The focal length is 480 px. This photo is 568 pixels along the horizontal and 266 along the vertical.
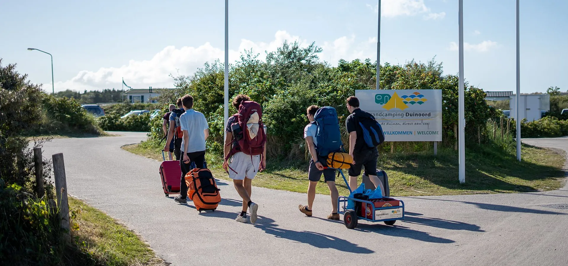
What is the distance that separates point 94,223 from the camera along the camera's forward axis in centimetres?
614

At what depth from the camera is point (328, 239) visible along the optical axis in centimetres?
598

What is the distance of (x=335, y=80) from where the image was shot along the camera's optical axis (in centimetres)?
1520

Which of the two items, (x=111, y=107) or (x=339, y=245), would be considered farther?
(x=111, y=107)

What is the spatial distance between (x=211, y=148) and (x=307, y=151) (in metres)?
3.71

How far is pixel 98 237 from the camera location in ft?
17.8

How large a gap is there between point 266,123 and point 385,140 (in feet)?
10.9

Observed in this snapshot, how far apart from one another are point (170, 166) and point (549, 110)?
134 ft

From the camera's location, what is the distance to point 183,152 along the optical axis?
8.26 metres

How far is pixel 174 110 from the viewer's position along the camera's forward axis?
31.0 feet

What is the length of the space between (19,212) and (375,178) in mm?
4904

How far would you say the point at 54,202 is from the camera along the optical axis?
466cm

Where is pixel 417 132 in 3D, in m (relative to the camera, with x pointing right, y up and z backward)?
(3.43, 0.01, -12.47)

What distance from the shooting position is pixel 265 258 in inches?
205

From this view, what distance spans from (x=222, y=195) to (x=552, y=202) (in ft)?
19.5

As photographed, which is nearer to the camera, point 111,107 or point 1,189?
point 1,189

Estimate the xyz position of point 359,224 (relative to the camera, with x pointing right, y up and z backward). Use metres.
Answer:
(1.07, -1.29, -6.83)

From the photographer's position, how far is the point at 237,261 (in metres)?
5.09

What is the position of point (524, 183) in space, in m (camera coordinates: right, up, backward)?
(5.43, -1.15, -10.95)

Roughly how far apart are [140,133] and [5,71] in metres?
27.3

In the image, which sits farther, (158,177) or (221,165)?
(221,165)

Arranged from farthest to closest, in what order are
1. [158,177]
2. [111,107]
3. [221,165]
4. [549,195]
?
[111,107]
[221,165]
[158,177]
[549,195]

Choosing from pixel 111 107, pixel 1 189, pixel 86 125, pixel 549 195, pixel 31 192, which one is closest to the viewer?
pixel 1 189
